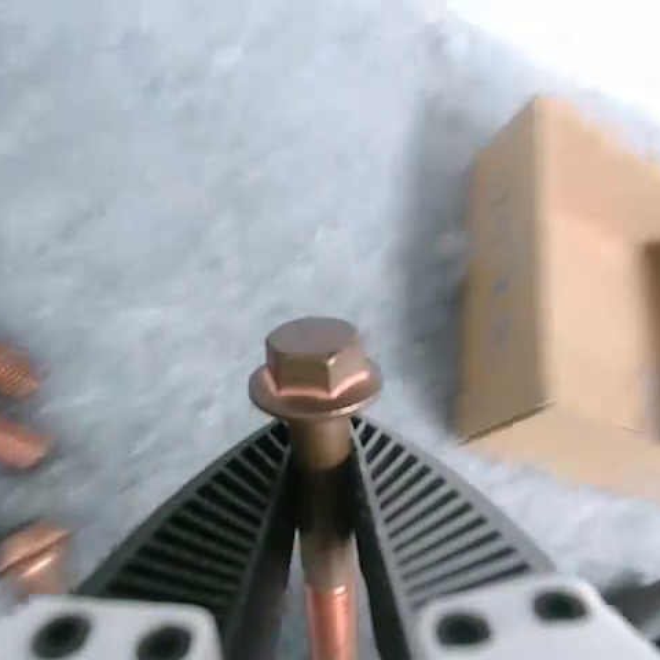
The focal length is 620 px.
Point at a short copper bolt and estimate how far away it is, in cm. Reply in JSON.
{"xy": [30, 557], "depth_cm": 15.1}
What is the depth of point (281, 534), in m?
0.105
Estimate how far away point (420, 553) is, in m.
0.088
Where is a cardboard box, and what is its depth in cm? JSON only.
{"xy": [613, 285], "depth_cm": 34.1}
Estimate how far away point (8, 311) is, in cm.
18.5
